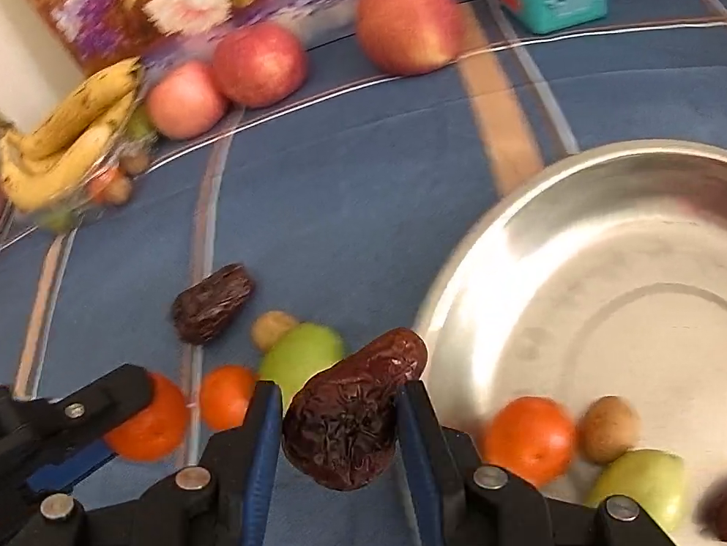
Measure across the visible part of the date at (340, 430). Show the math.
True size ≈ 4.4 cm
Edges: (321, 484), (373, 340)
Size in the image = √((373 - 321)² + (484 - 340)²) = 153 px
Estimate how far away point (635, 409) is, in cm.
15.5
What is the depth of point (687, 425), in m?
0.140
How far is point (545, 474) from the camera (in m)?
0.143
